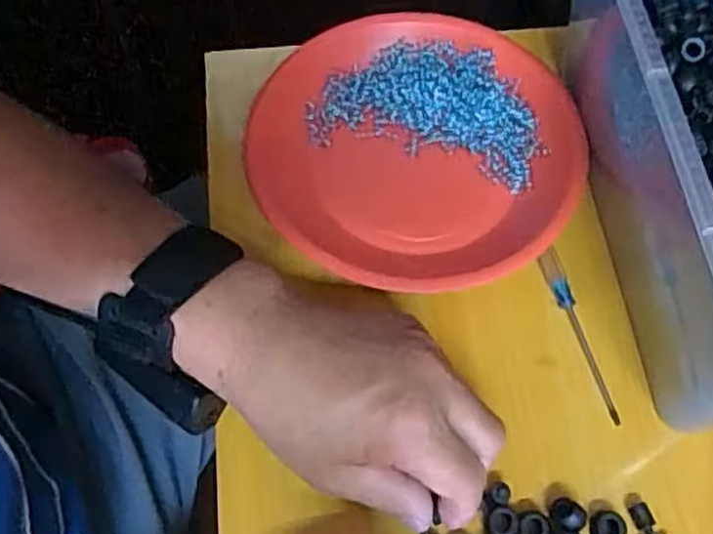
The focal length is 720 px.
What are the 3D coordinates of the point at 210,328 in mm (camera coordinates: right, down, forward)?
(-63, 27, 319)

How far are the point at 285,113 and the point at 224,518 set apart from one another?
0.241 m

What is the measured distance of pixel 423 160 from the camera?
45.3 centimetres

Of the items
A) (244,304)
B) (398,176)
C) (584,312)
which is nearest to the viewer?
(244,304)

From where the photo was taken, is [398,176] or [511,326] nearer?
[511,326]

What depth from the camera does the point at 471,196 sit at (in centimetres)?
43.9

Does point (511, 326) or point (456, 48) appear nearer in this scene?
point (511, 326)

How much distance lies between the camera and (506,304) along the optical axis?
39.4 cm

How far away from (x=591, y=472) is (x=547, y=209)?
0.490ft

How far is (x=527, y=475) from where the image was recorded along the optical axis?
0.369 metres

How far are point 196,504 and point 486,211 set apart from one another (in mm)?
286

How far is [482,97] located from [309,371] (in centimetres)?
23.1

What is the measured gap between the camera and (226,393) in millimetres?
320

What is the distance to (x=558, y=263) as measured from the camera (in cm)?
41.0

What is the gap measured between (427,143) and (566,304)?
0.438ft

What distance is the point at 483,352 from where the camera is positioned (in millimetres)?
388

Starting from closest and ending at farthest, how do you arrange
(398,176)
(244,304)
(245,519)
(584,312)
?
(244,304), (245,519), (584,312), (398,176)

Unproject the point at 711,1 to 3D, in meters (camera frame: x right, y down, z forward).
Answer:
(0.221, -0.166, 0.440)

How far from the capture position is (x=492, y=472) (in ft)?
1.202

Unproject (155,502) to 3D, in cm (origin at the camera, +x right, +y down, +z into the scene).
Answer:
(-12.9, 15.2, 47.4)

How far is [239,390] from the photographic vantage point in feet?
1.038

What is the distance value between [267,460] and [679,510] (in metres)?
0.214
